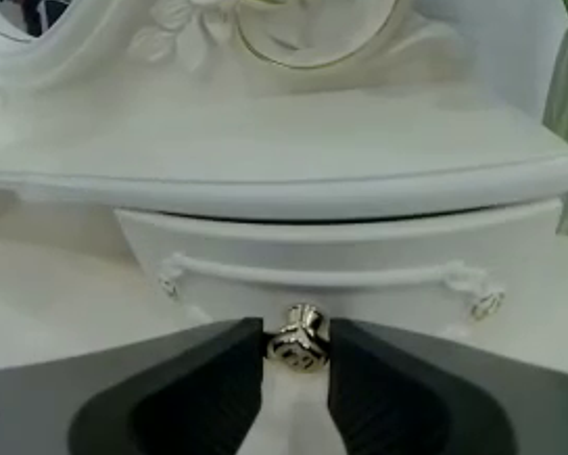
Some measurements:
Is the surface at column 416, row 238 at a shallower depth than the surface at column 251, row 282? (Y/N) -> Y.
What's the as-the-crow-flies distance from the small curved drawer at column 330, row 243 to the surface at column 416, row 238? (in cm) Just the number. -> 2.8
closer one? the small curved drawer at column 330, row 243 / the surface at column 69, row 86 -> small curved drawer at column 330, row 243
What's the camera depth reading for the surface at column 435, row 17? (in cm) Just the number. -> 15.1
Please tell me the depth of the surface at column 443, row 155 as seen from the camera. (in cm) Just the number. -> 9.0
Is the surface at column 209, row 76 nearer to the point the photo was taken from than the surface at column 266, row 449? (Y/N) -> N.
